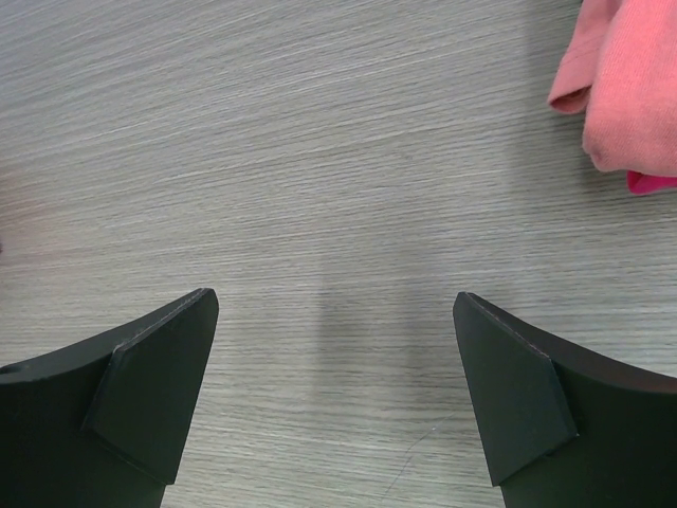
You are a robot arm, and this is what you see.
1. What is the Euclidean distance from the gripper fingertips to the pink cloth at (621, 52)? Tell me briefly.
The Euclidean distance from the gripper fingertips to the pink cloth at (621, 52) is 12.0 cm.
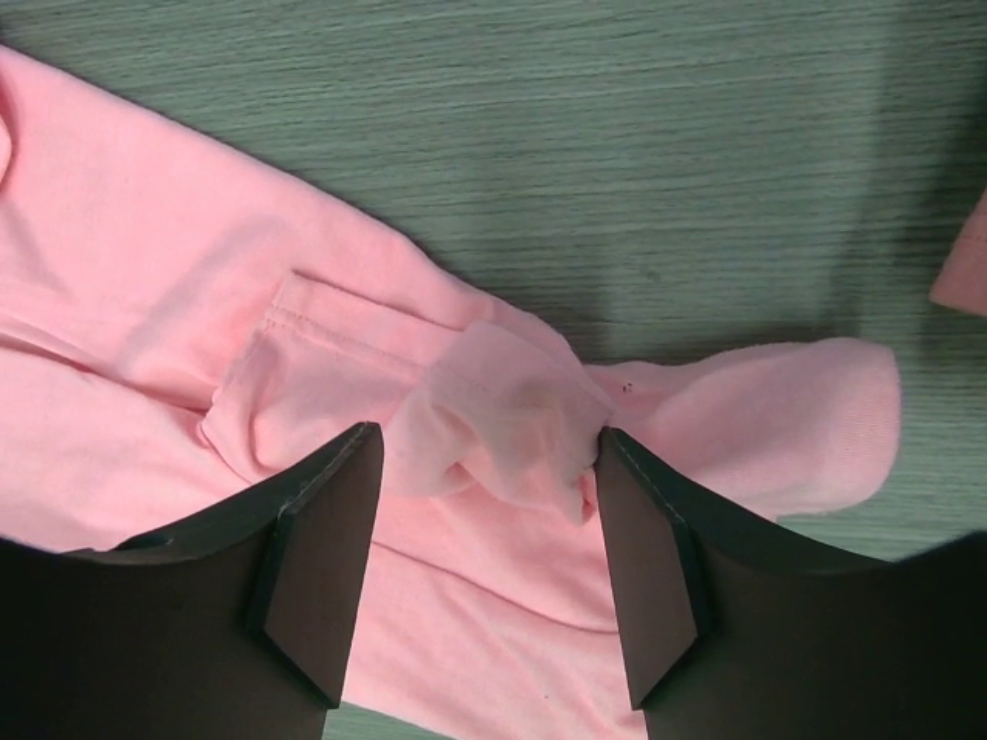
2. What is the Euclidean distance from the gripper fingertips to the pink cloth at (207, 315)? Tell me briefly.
The Euclidean distance from the gripper fingertips to the pink cloth at (207, 315) is 15.0 cm.
